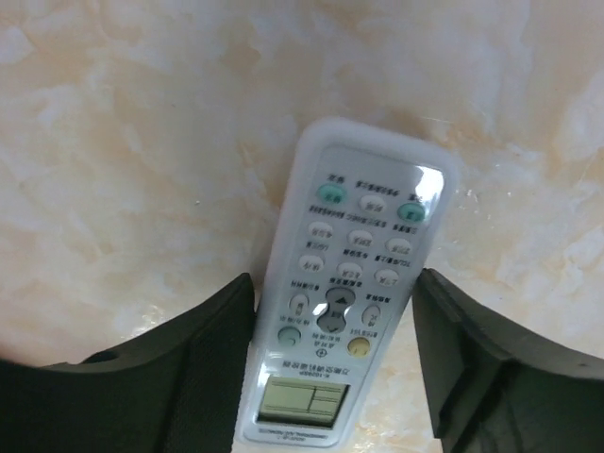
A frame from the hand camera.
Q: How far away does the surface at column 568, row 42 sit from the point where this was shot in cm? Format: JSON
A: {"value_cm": 11.9}
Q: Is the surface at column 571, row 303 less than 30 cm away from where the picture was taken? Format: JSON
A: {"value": true}
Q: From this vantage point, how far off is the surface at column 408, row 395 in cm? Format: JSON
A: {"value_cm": 10.3}
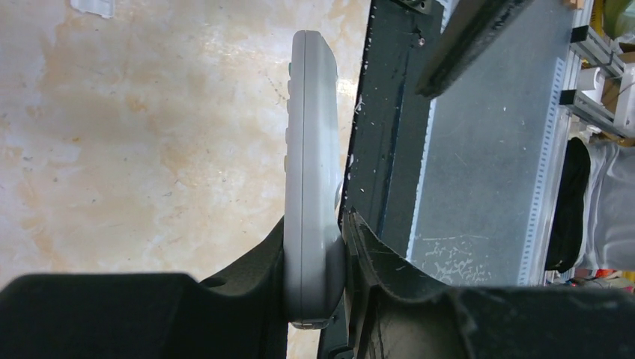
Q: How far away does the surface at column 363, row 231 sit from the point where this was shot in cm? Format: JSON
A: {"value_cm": 13.0}
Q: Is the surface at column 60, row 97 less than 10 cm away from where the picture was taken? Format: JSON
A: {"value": false}
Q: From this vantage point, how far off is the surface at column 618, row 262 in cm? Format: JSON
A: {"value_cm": 81.9}
